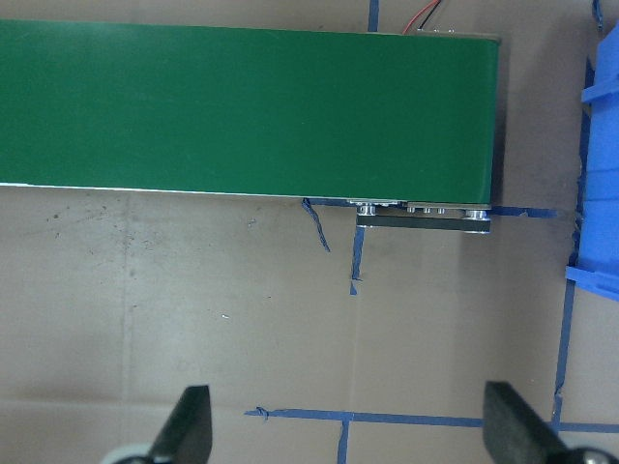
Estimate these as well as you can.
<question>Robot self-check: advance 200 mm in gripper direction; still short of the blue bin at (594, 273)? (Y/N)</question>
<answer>Y</answer>
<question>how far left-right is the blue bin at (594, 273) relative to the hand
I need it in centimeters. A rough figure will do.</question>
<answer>27 right</answer>
